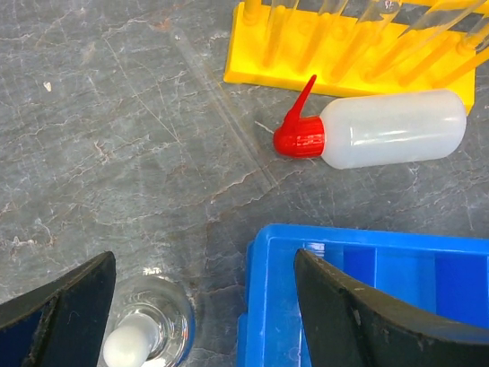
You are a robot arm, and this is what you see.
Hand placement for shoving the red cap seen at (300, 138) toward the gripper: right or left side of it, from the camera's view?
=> Right.
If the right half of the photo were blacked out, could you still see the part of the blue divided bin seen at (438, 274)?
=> No.
